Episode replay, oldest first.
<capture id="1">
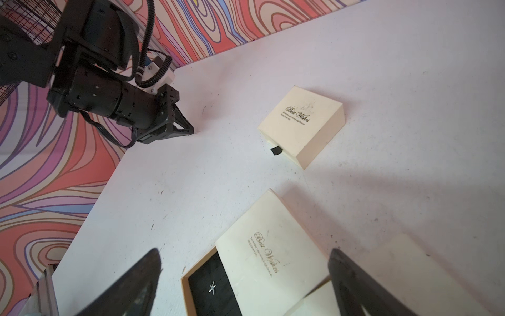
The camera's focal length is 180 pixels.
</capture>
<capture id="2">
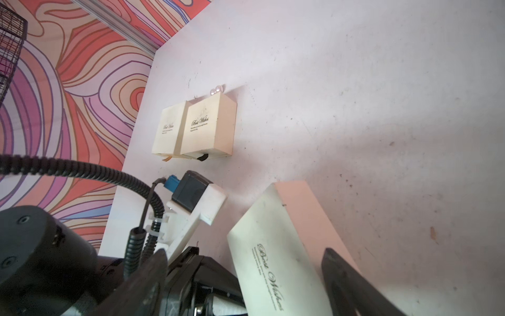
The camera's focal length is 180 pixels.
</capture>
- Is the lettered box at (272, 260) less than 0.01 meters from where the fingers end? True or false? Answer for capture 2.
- False.
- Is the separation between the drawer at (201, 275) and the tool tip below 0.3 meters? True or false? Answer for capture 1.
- True.
